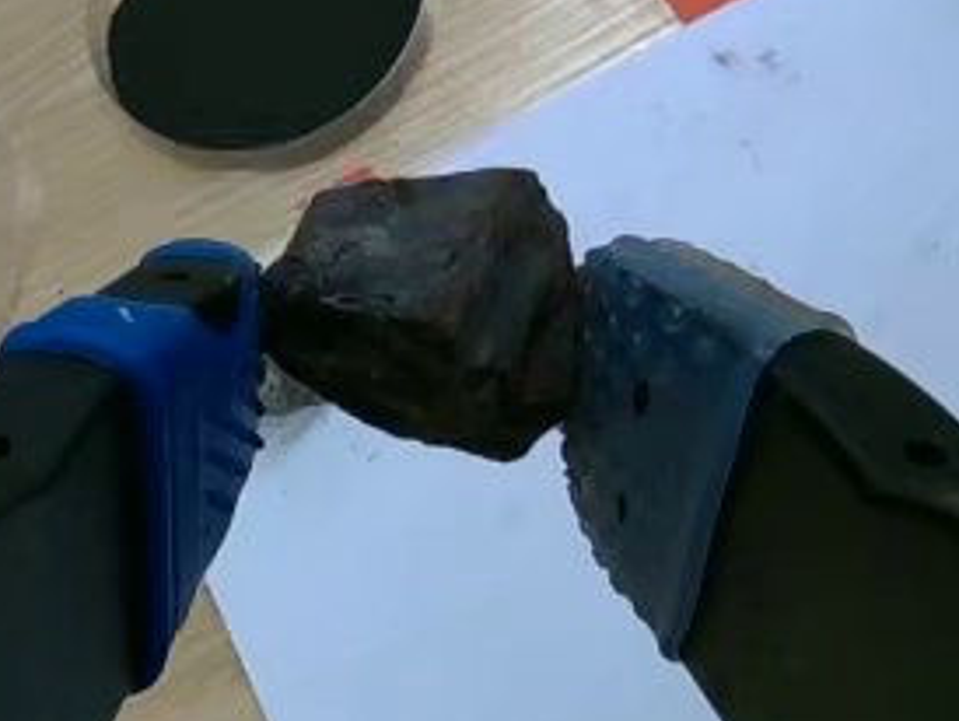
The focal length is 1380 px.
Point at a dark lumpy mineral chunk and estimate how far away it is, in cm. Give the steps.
Position in the image: (421, 295)
Edges: (264, 313), (579, 313)
Size in pixels = 579 - 264 = 315 px
True size ≈ 3.2 cm
Depth = focal length × true size / size in pixels = 1380 × 3.2 / 315 = 14.0 cm
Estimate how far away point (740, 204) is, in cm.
31.3
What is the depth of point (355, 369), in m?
0.14
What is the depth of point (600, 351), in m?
0.14
